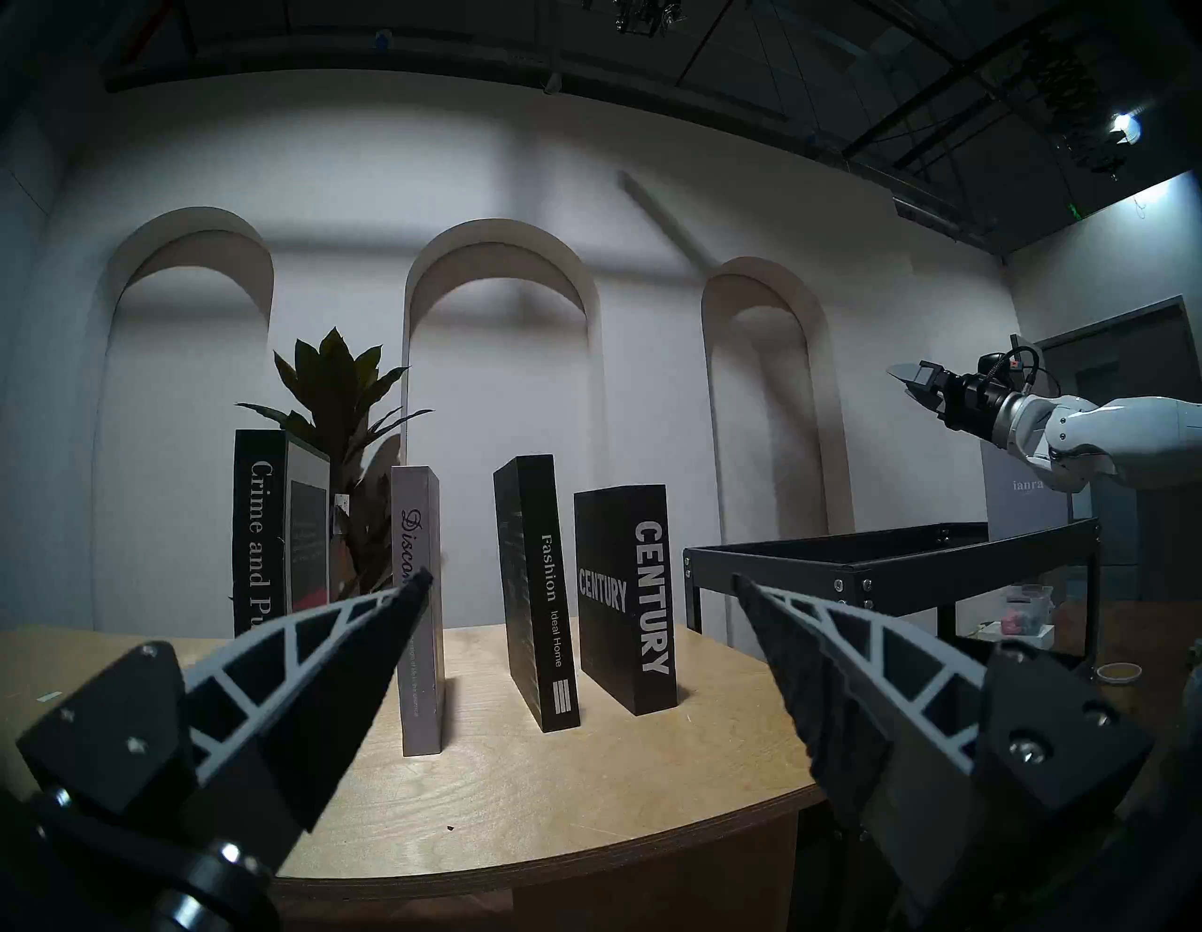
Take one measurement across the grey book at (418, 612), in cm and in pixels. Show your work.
True size: about 23.8 cm
Edges: (414, 466), (422, 754)
Size in pixels = sqrt((422 - 414)^2 + (754 - 466)^2) = 288 px
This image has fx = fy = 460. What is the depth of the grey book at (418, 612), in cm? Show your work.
Distance = focal length * true size / size in pixels = 460 * 23.8 / 288 = 38.0 cm
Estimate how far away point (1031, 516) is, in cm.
63.6
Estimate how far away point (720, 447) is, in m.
2.231
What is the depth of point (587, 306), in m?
2.047
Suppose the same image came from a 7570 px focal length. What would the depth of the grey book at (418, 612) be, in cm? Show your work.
Distance = focal length * true size / size in pixels = 7570 * 23.8 / 288 = 625.6 cm
